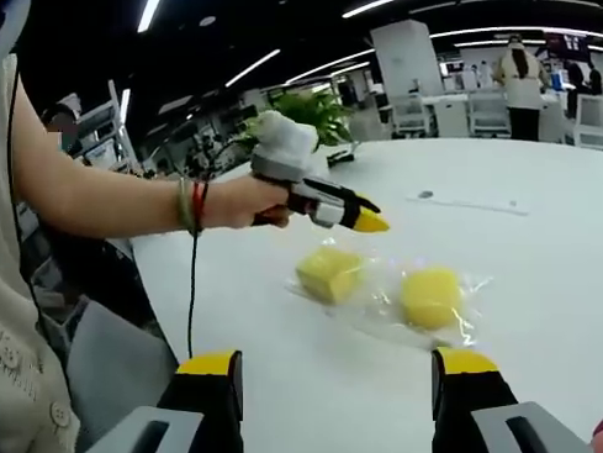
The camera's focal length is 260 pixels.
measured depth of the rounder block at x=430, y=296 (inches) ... 10
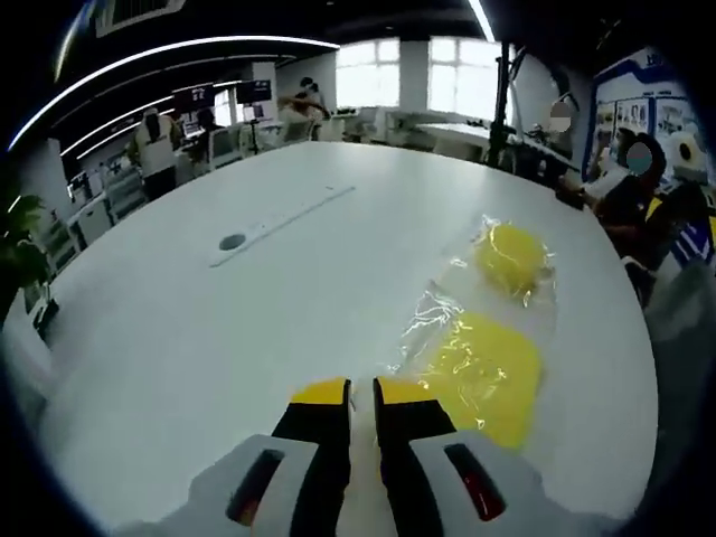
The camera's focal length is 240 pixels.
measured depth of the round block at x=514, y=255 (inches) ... 8
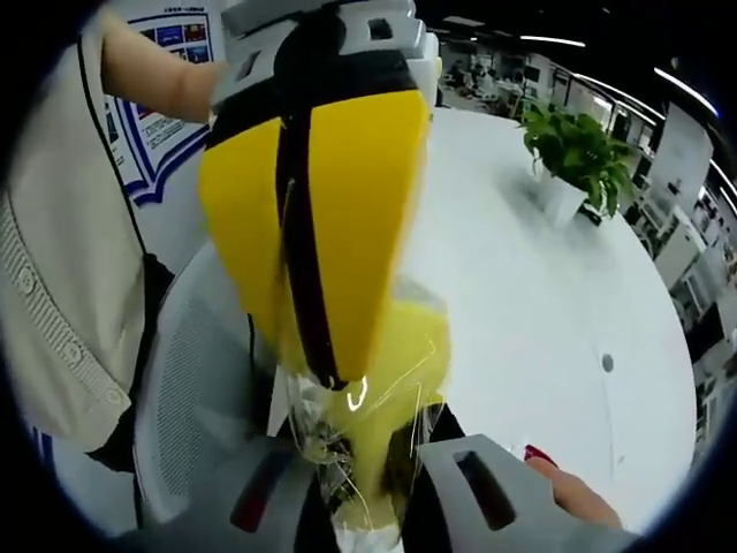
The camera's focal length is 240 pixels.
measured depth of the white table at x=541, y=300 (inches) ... 15
